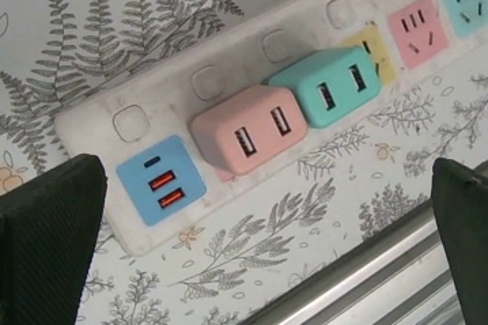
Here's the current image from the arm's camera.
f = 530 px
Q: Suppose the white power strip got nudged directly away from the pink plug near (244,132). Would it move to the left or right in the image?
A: left
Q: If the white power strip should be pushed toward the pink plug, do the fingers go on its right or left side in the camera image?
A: left
